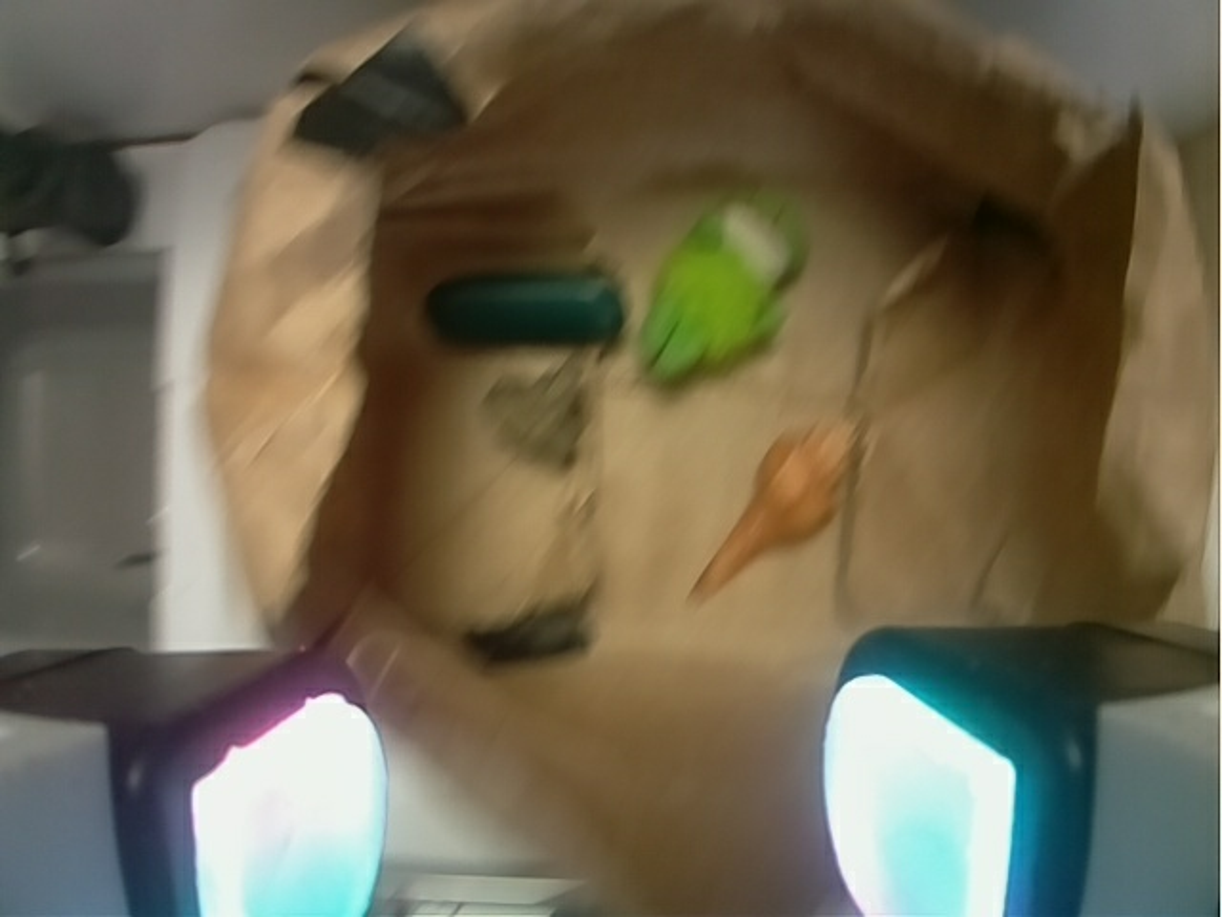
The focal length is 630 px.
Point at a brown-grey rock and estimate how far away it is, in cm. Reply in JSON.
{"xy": [541, 409], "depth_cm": 21.5}
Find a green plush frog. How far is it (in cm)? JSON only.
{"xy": [715, 285], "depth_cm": 21.4}
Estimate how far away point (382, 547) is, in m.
0.239
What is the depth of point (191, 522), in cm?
24.4
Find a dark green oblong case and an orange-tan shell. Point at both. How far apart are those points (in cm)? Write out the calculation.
Dark green oblong case: at (526, 308), depth: about 22.2 cm
Orange-tan shell: at (789, 503), depth: about 22.2 cm
Difference across the image: about 11.6 cm
Depth difference = 22.2 - 22.2 = 0.0 cm
Distance = sqrt(difference across the image^2 + depth difference^2) = sqrt(11.6^2 + 0.0^2) = 11.6 cm
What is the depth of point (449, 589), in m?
0.239
